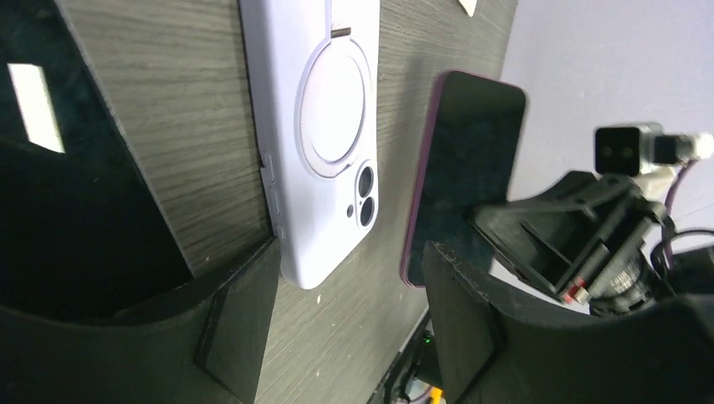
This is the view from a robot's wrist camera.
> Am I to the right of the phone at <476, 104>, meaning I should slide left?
No
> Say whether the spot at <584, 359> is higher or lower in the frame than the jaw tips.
Lower
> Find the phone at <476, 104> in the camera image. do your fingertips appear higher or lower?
Lower
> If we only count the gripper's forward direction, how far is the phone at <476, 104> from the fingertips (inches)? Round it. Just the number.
5
